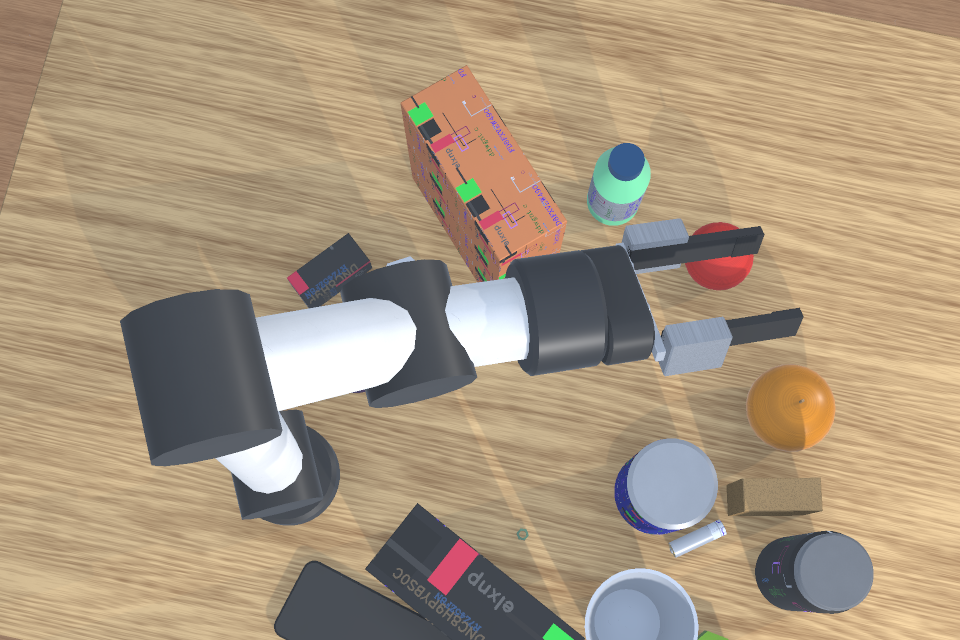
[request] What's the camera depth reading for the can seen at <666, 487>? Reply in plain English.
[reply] 104.2 cm, roughly.
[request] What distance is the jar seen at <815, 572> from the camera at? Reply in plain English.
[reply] Approximately 98.9 cm.
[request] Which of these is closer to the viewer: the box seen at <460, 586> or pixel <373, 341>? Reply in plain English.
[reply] It looks like pixel <373, 341> is nearer.
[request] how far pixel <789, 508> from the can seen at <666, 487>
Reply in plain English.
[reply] Roughly 11.4 cm.
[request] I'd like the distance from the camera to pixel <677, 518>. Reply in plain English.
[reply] Looks like 103.7 cm.
